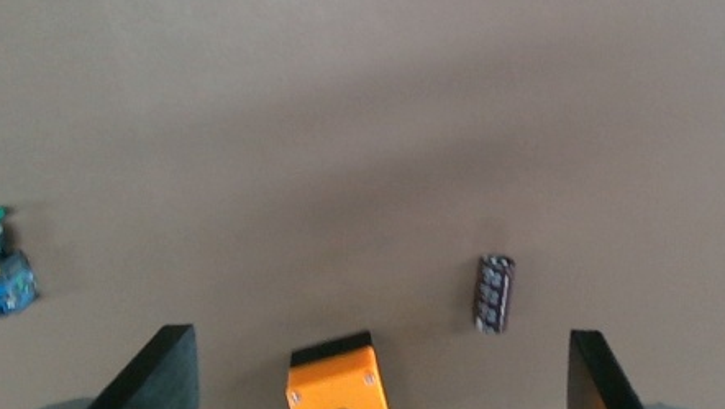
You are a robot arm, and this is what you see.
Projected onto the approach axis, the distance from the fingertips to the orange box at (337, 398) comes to 31 centimeters.
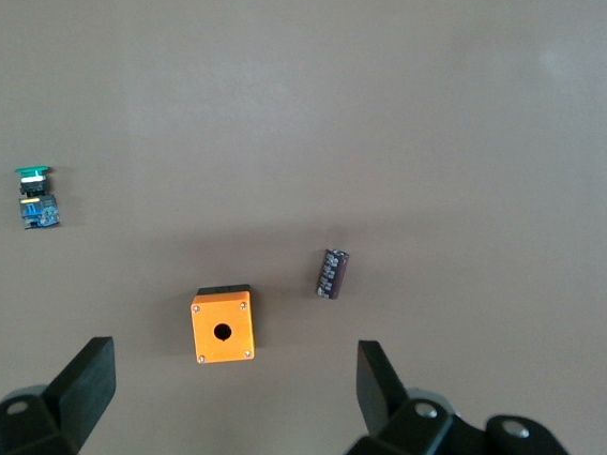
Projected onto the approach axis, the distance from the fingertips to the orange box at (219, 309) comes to 34 centimeters.
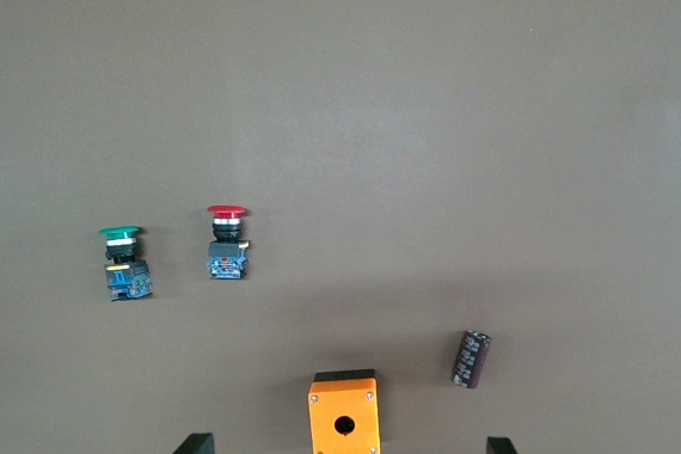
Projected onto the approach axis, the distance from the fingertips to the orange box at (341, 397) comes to 32 centimeters.
